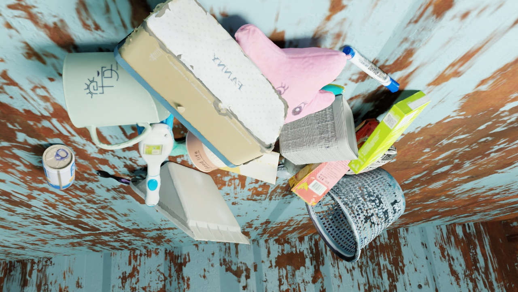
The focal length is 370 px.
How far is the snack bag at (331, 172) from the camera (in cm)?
72.1
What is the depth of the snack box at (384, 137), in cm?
62.9
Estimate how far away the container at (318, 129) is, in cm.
62.4
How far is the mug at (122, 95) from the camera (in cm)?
43.1
